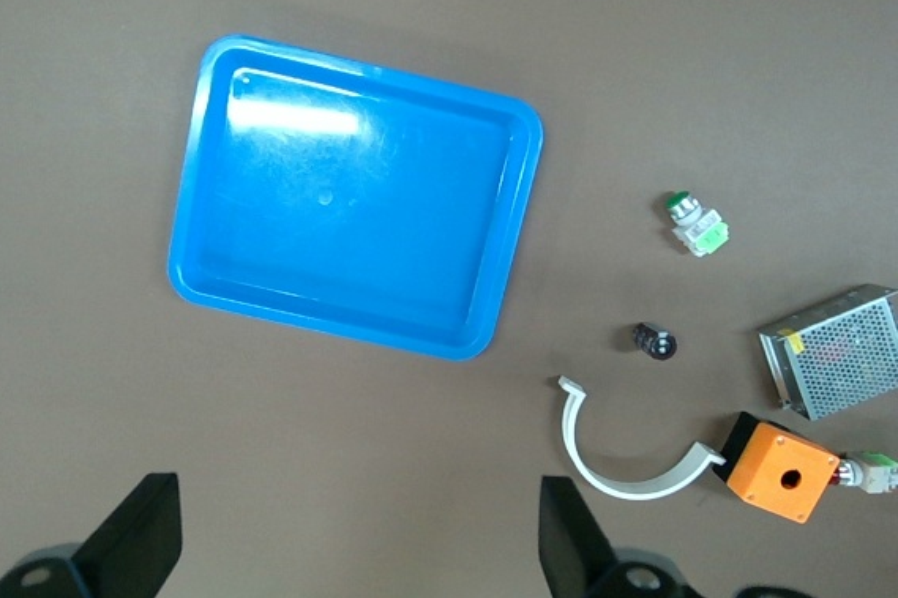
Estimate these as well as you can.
width (the blue tray located at (354, 196)) = 0.334 m
lens-to-blue tray located at (354, 196) distance = 0.623 m
